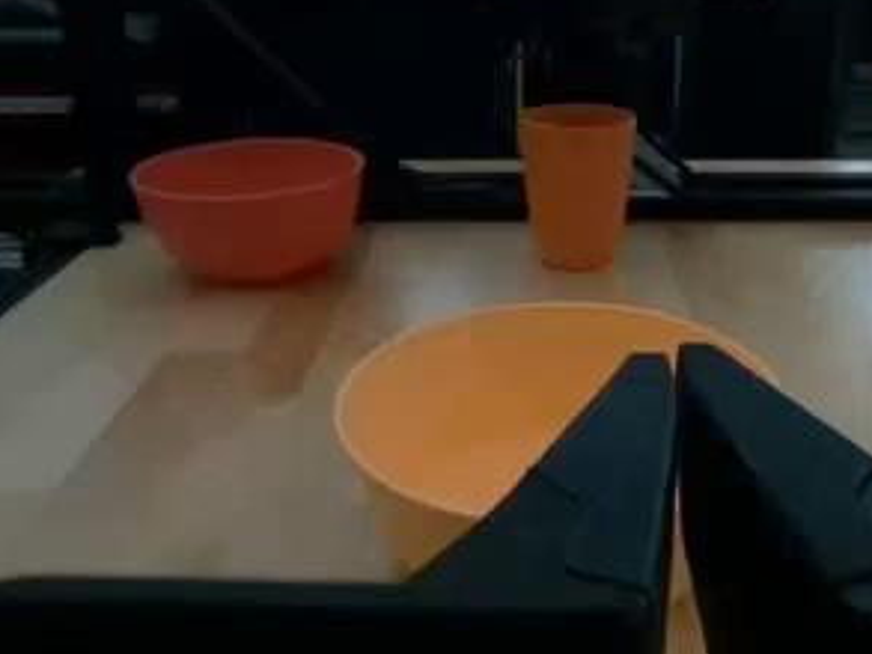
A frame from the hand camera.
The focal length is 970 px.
Based on the image, is the orange cup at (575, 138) more than 96 mm across?
A. No B. Yes
A. No

The camera is staying still. Which way should the orange cup move so it's centred from side to side in the photo?
A. right B. left
B. left

